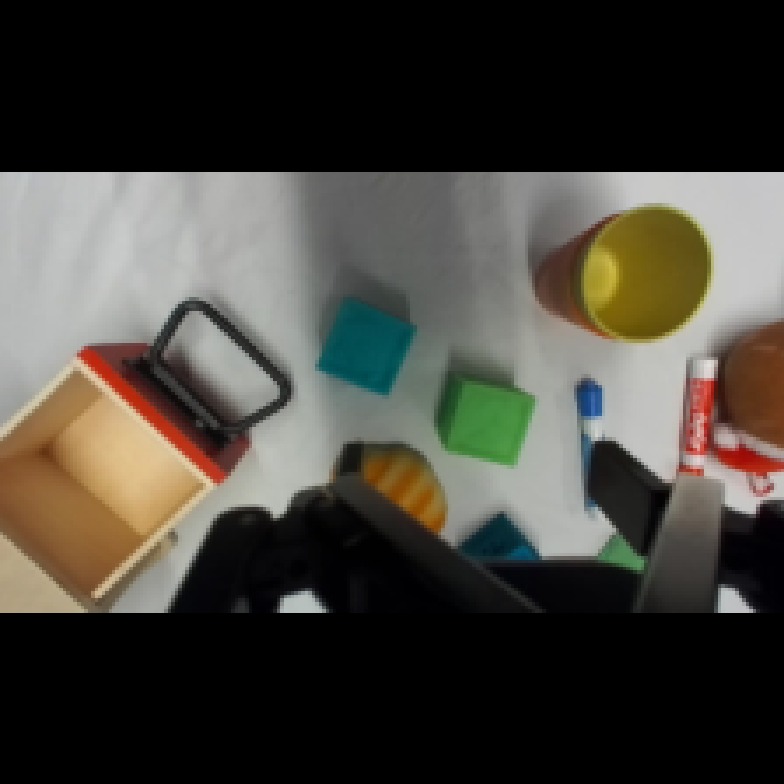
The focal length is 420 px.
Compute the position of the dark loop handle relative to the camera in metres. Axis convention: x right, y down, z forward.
[-0.139, 0.016, 0.313]

